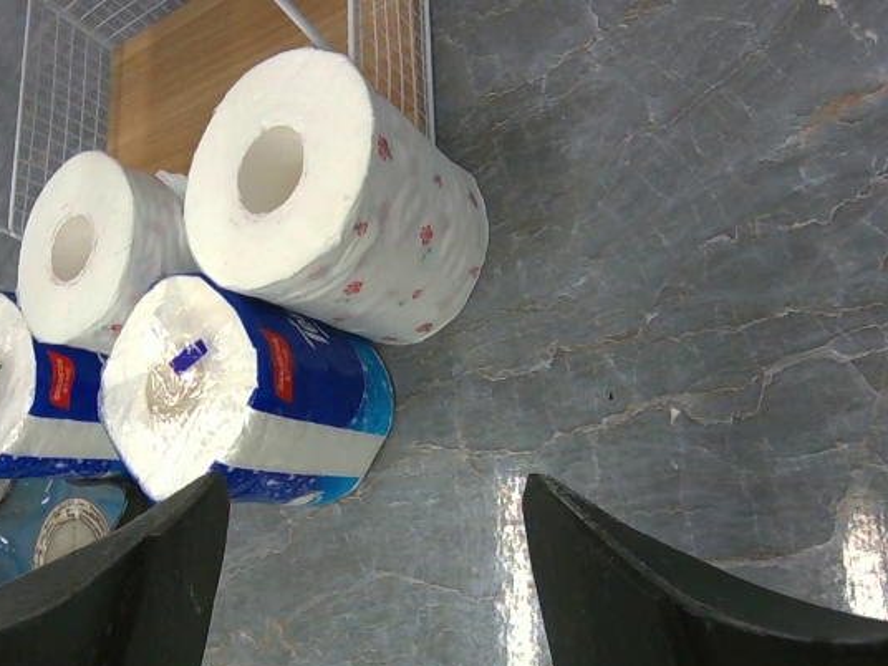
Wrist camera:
Prompt: A horizontal line sweeps down the photo from the top edge. Which of the white roll at (325, 211) or the blue-white roll at (232, 385) does it touch first?
Response: The white roll

Prompt: Which side of centre, right or left, is the only one the blue-white roll at (232, 385) is present in?
Response: Left

